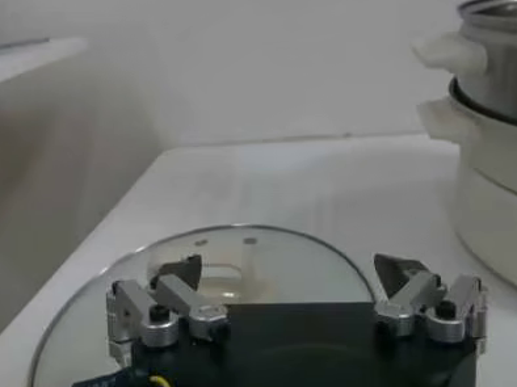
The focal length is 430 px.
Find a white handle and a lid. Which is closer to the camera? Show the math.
White handle: pixel (453, 54), depth ≈ 33.4 cm
Lid: pixel (269, 265), depth ≈ 42.3 cm
Compare the depths: 33.4 < 42.3
Closer to the camera: white handle
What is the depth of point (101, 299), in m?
0.410
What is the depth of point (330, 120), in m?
0.713
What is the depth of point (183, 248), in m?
0.466
